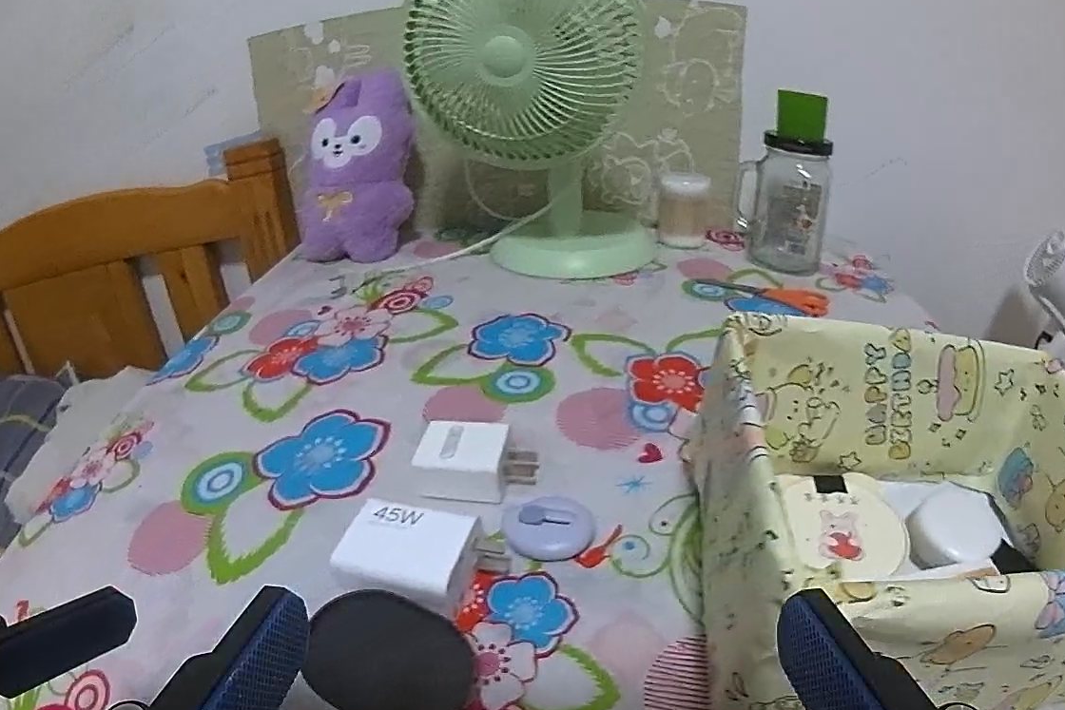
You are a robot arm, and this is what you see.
What's the actual width across the small lilac round disc, in millimetres? Roughly is fine.

44 millimetres

Give me the depth of the small cup. Measure in millimetres. Roughly is fine.

588 millimetres

Tell me how far into the scene the green desk fan sits, measured from the camera. Measure in millimetres. Roughly is fine.

408 millimetres

How far into the scene is the yellow paper-wrapped box, counting from the camera, in millimetres? Roughly is fine.

119 millimetres

